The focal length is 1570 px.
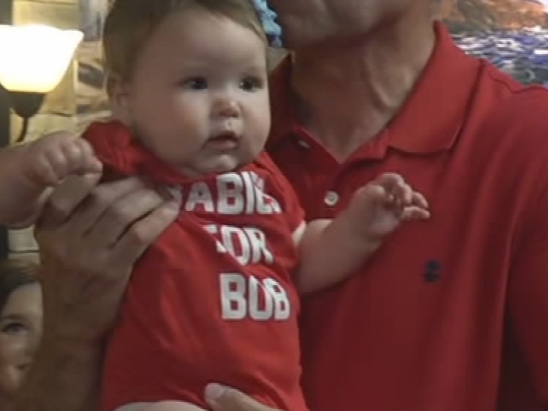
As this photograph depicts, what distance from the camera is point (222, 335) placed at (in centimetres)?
150

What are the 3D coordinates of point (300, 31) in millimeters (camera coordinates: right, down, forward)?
(27, -178, 1604)

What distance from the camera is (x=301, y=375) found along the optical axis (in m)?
1.59

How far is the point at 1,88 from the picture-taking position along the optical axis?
3.71 m

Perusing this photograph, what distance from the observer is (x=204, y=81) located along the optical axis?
1.56 meters

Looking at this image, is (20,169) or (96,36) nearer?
(20,169)

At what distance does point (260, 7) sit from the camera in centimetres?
159

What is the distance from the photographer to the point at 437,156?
160cm

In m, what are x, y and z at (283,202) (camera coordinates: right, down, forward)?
(0.01, 0.00, 1.61)

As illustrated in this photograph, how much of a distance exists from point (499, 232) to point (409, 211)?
0.33 ft

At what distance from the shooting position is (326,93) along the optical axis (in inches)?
66.7

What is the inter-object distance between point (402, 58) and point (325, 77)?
3.4 inches

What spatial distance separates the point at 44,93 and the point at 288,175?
1994 millimetres

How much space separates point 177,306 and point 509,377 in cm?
35

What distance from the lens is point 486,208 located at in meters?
1.55

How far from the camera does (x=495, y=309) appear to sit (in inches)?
60.2

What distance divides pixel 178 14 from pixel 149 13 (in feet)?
0.12

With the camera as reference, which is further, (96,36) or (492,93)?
(96,36)

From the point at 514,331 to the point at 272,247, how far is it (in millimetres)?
256

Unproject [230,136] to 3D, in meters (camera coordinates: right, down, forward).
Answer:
(-0.04, -0.07, 1.55)

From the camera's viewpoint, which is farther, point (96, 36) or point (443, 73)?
point (96, 36)
